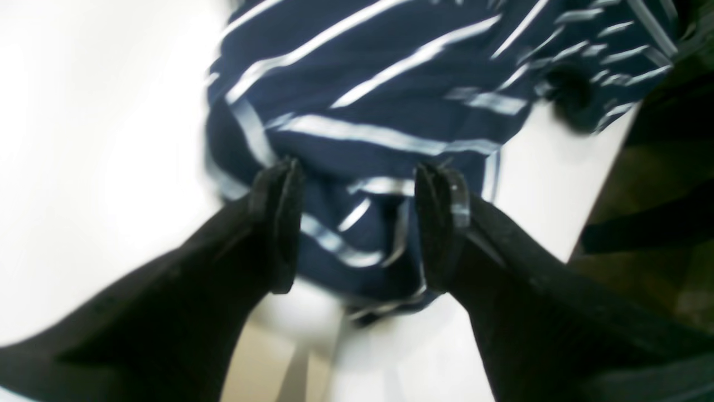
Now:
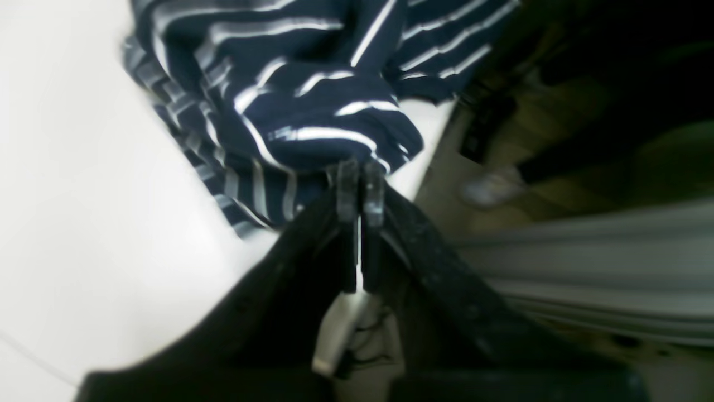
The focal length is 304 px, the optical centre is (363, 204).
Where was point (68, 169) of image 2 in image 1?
[161, 213]
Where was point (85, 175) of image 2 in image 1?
[179, 224]
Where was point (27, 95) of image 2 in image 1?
[129, 115]
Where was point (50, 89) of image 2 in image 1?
[157, 112]
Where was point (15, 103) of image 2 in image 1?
[114, 122]
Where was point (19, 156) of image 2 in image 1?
[108, 189]
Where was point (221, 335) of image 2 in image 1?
on the gripper
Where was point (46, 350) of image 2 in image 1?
out of view
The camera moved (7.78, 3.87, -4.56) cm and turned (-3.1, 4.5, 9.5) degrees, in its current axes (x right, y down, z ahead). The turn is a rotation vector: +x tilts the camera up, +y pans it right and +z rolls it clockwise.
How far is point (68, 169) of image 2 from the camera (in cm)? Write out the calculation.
In image 1: (161, 213)
Lens distortion: small
Without the rotation = (161, 213) rotated by (3.1, -4.5, -9.5) degrees = (129, 234)
Disparity in y = 234 − 169 = 65 px
Pixels from centre = 234 − 204 = 30 px
Depth = (focal length × move down − pixels from centre × move ahead) ÷ disparity = (304 × 3.87 − 30 × (-4.56)) ÷ 65 = (1176.48 − (-136.8)) ÷ 65 = 1313.28 ÷ 65 = 20.2 cm
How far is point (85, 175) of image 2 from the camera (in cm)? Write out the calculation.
In image 1: (179, 224)
Lens distortion: small
Without the rotation = (179, 224) rotated by (3.1, -4.5, -9.5) degrees = (151, 242)
Disparity in y = 242 − 175 = 67 px
Pixels from centre = 242 − 204 = 38 px
Depth = (focal length × move down − pixels from centre × move ahead) ÷ disparity = (304 × 3.87 − 38 × (-4.56)) ÷ 67 = (1176.48 − (-173.28)) ÷ 67 = 1349.76 ÷ 67 = 20.1 cm
